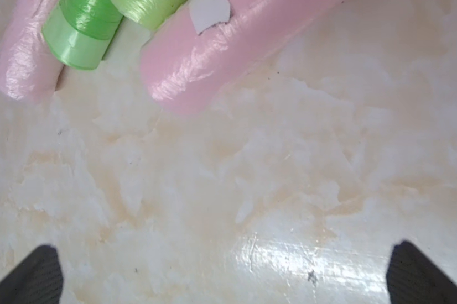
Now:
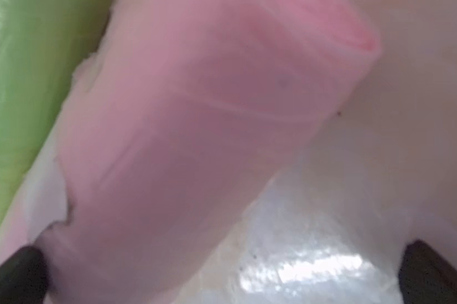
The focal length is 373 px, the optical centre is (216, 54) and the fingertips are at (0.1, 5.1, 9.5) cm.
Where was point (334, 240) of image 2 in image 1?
[322, 67]
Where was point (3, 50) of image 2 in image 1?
out of view
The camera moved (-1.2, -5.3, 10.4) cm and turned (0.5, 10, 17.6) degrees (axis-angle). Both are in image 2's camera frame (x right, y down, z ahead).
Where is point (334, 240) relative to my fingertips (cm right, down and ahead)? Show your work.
In image 1: (322, 67)
Lens distortion: small
Corrected for the turn = (322, 67) rotated by (-0.5, -10, -17.6) degrees = (255, 48)
Disparity in y = 48 − 240 = -192 px
Pixels from centre = 48 − 54 = -6 px
Depth = (focal length × move down − pixels from centre × move ahead) / disparity = (373 × (-5.3) − (-6) × 10.4) / (-192) = (-1976.9 − (-62.4)) / (-192) = -1914.5 / (-192) = 10.0 cm
Right of the camera ≈ 3.2 cm
Down from the camera ≈ 4.7 cm
Offset = (right, down, depth) − fingertips = (3.2, 4.7, 10.0) − (0.1, 5.1, 9.5) = (3.1, -0.4, 0.5) cm
Would the fingertips close on that exact spot? maybe
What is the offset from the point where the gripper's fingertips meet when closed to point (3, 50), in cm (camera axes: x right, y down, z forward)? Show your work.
In image 1: out of view, so can't triangulate
Estimated depth ≈ 9.0 cm
Right of the camera = (x − centre x) × depth / focal length = (3 − 216) × 9.0 / 373 = -5.1 cm
Down from the camera = (y − centre y) × depth / focal length = (50 − 54) × 9.0 / 373 = -0.1 cm
Offset = (right, down, depth) − fingertips = (-5.1, -0.1, 9.0) − (0.1, 5.1, 9.5) = (-5.2, -5.2, -0.5) cm
Would the fingertips close on that exact spot? no
